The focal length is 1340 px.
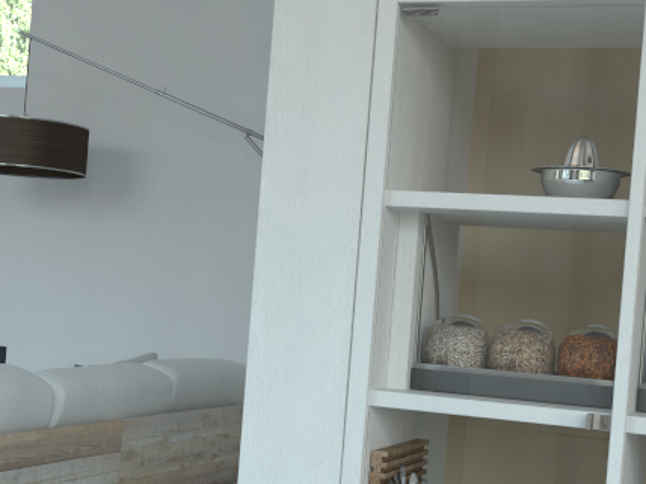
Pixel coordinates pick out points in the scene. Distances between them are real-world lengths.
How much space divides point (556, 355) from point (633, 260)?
0.64 feet

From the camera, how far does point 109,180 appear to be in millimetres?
5086

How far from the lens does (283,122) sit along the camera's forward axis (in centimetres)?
236

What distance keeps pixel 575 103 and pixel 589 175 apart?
0.39 ft

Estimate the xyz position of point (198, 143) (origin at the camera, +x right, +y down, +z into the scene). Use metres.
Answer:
(-0.46, -0.36, 4.98)

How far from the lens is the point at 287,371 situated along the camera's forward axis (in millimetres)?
2322

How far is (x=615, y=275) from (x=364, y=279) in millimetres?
412

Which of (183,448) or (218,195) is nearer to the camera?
(183,448)

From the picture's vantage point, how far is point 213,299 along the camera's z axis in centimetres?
492

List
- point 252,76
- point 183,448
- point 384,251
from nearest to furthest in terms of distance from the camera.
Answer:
point 384,251 < point 183,448 < point 252,76

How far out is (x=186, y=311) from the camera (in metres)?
4.95

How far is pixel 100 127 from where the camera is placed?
511cm

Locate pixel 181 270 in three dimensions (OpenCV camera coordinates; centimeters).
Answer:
(-53, 11, 496)

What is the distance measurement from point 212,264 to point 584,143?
2860mm

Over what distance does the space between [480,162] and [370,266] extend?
25 centimetres

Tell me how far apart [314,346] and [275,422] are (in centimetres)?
15

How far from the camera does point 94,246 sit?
16.7 ft

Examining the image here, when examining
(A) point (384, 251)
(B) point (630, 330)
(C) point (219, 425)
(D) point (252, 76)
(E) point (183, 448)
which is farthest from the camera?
(D) point (252, 76)

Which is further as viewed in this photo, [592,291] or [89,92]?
[89,92]

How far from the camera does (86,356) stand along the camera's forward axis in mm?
5069

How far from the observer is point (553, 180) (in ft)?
7.27

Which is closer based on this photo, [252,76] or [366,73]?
[366,73]

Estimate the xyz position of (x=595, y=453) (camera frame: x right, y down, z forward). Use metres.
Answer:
(0.44, 0.34, 2.16)
